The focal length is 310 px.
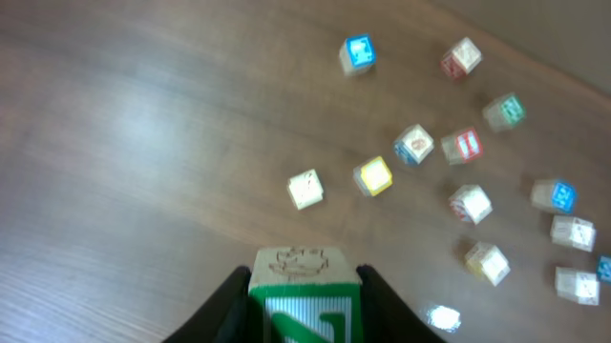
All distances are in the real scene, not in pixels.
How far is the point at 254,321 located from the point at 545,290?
1.614 ft

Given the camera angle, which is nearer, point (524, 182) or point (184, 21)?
point (184, 21)

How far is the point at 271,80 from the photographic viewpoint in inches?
14.75

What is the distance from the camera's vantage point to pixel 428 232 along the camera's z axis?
39.4cm

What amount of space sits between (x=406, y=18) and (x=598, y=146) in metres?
0.33

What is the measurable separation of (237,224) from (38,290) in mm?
217

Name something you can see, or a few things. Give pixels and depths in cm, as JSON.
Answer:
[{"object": "green-faced cube", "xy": [305, 319], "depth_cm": 7.9}]

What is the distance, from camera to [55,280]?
12.95 inches

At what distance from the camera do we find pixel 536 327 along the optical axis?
41.0 cm

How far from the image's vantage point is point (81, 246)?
0.33 metres

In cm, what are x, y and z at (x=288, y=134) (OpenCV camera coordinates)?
(-2.1, -4.5, 37.4)

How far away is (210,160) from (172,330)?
0.640 feet

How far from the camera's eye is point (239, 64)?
1.213 ft

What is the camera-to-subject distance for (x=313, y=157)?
37.7cm

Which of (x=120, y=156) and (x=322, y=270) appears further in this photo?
(x=120, y=156)

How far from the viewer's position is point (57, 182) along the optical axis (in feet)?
1.10

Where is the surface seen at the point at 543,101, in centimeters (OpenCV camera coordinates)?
(33.2, -10.0, 43.0)

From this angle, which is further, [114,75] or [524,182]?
[524,182]
